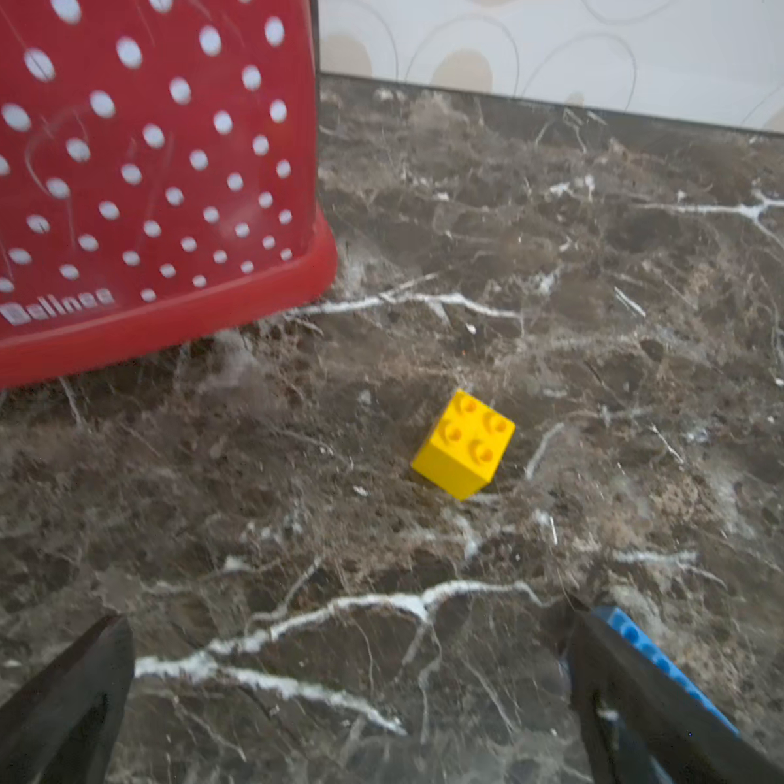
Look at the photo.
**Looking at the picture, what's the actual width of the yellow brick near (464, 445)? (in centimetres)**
approximately 3.4 cm

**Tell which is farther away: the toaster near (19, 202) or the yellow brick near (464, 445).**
the yellow brick

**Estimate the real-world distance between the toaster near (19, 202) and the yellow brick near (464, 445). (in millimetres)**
approximately 191 mm

